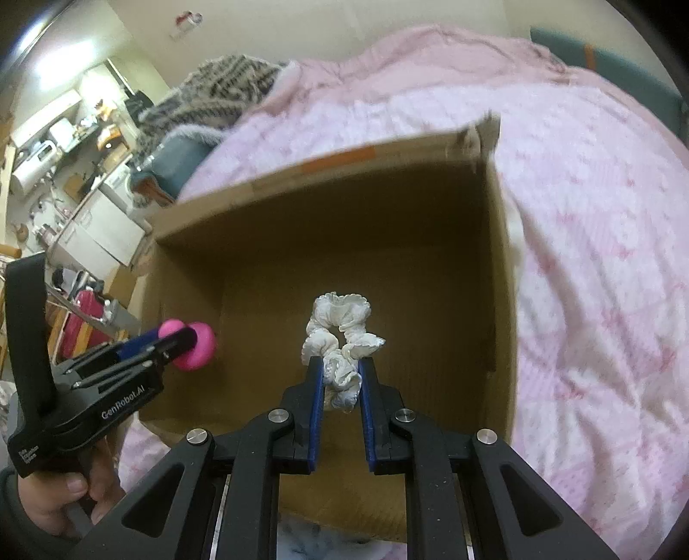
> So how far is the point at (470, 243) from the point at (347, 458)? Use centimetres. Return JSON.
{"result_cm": 19}
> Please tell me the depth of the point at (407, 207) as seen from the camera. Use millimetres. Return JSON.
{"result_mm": 153}
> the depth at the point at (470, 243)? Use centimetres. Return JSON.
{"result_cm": 19}
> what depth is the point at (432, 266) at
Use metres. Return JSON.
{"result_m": 0.20}
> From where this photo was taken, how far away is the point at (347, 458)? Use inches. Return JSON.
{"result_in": 7}
